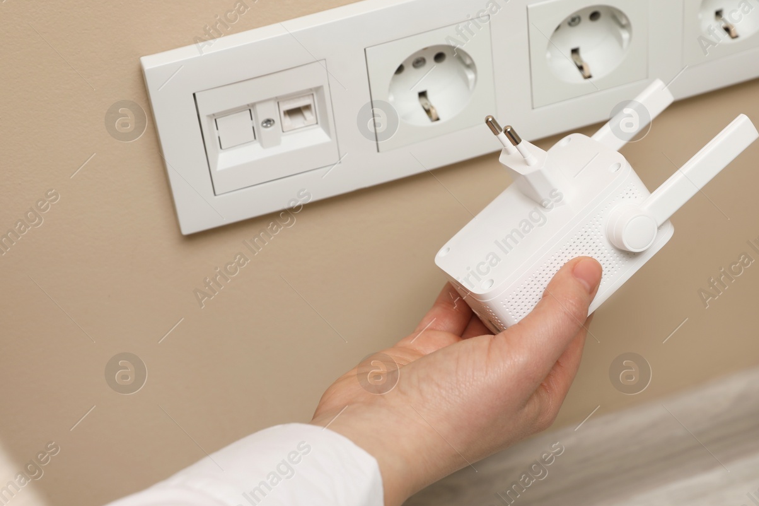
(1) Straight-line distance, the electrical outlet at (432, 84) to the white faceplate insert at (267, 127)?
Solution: 2.9 in
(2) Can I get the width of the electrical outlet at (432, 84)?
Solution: 2.3 in
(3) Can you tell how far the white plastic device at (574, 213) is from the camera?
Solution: 20.4 in
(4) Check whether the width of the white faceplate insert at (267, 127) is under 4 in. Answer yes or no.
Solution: yes
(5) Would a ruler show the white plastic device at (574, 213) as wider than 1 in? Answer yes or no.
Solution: yes
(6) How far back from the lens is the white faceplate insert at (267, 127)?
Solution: 21.2 in
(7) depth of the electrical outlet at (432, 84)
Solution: 22.1 in
